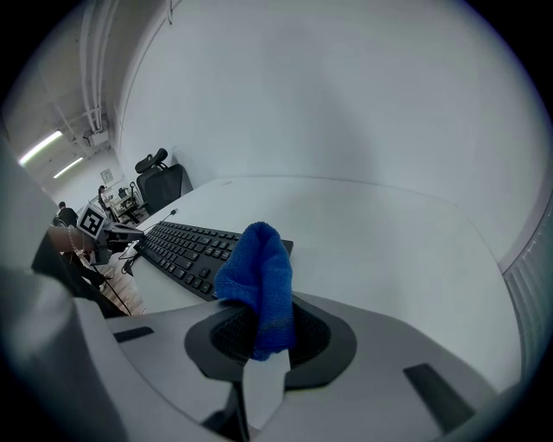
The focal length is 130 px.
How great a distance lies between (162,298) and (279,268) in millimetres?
220

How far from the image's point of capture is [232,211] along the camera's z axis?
36.2 cm

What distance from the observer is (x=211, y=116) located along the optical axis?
512 millimetres

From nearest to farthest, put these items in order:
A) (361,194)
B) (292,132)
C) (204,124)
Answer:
(361,194)
(292,132)
(204,124)

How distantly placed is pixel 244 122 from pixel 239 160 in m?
0.18

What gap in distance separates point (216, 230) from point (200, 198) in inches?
13.95

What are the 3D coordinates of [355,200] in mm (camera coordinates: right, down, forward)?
(214, -68, 309)

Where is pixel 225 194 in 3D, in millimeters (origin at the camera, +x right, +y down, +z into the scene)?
(-189, -126, 489)

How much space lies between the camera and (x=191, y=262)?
198mm

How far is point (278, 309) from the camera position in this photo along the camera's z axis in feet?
0.26

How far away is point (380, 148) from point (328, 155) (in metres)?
0.17

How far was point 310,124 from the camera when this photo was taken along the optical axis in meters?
0.37

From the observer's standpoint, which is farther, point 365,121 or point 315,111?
point 315,111

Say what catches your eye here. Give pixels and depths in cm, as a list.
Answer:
- blue cloth [258,271]: 9.8 cm

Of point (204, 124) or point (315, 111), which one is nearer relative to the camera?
point (315, 111)

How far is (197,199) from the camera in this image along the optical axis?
1.687ft

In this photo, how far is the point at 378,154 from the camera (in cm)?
31.3

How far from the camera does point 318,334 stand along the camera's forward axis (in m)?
0.06
